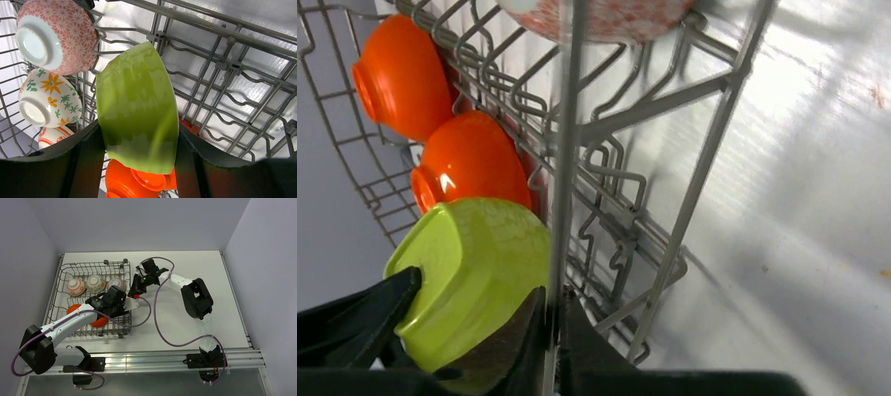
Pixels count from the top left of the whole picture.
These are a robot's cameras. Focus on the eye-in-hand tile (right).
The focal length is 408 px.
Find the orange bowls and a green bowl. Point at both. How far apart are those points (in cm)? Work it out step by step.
Orange bowls: at (473, 155), depth ≈ 27.7 cm
Green bowl: at (473, 279), depth ≈ 18.5 cm
Gap in the image plane ≈ 8.0 cm
Depth gap = 27.7 - 18.5 = 9.2 cm
Total distance = √(gap in the image plane² + depth gap²) = √(8.0² + 9.2²) = 12.2 cm
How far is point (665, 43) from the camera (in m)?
0.160
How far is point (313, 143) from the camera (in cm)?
56.1
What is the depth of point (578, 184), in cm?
25.3
